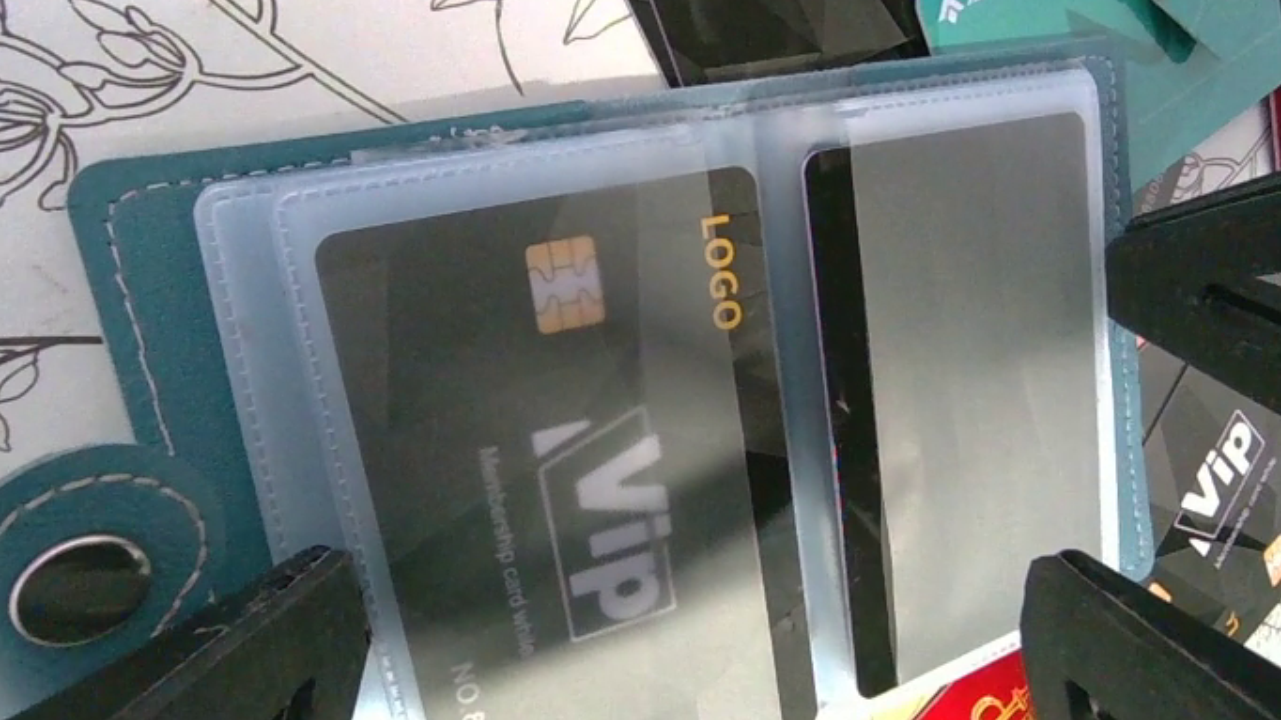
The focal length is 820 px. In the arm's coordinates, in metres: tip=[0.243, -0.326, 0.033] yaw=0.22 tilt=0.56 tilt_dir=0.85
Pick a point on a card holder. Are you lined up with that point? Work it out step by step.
Card holder: pixel (143, 324)
Where the gripper would land: (647, 549)
Gap right in the image: about -0.055 m
Gap up in the image: about 0.033 m
Image right, in the arm's axes = (cos(yaw), sin(yaw)) = (cos(0.22), sin(0.22)) = (0.976, 0.218)
Image up, in the arm's axes = (-sin(yaw), cos(yaw)) = (-0.218, 0.976)
Move = gap right * image right + gap up * image up = -0.055 * (0.976, 0.218) + 0.033 * (-0.218, 0.976) = (-0.061, 0.020) m
New position = tip + move = (0.243, -0.326) + (-0.061, 0.020) = (0.182, -0.306) m
Distance to move = sqrt((-0.061)^2 + 0.020^2) = 0.064 m
Lined up (within 0.02 m)? 0.064 >= 0.02, so no
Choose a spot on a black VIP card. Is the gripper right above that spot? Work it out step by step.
Black VIP card: pixel (540, 453)
Where the gripper would land: (647, 549)
Gap right in the image: about -0.014 m
Gap up in the image: about 0.016 m
Image right, in the arm's axes = (cos(yaw), sin(yaw)) = (cos(0.22), sin(0.22)) = (0.976, 0.218)
Image up, in the arm's axes = (-sin(yaw), cos(yaw)) = (-0.218, 0.976)
Move = gap right * image right + gap up * image up = -0.014 * (0.976, 0.218) + 0.016 * (-0.218, 0.976) = (-0.017, 0.013) m
New position = tip + move = (0.243, -0.326) + (-0.017, 0.013) = (0.226, -0.313) m
Distance to move = sqrt((-0.017)^2 + 0.013^2) = 0.021 m
Lined up (within 0.02 m)? 0.021 >= 0.02, so no
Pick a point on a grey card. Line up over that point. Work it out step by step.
Grey card: pixel (970, 380)
Where the gripper would land: (647, 549)
Gap right in the image: about 0.054 m
Gap up in the image: about 0.018 m
Image right, in the arm's axes = (cos(yaw), sin(yaw)) = (cos(0.22), sin(0.22)) = (0.976, 0.218)
Image up, in the arm's axes = (-sin(yaw), cos(yaw)) = (-0.218, 0.976)
Move = gap right * image right + gap up * image up = 0.054 * (0.976, 0.218) + 0.018 * (-0.218, 0.976) = (0.049, 0.029) m
New position = tip + move = (0.243, -0.326) + (0.049, 0.029) = (0.292, -0.297) m
Distance to move = sqrt(0.049^2 + 0.029^2) = 0.057 m
Already lined up (within 0.02 m)? 0.057 >= 0.02, so no
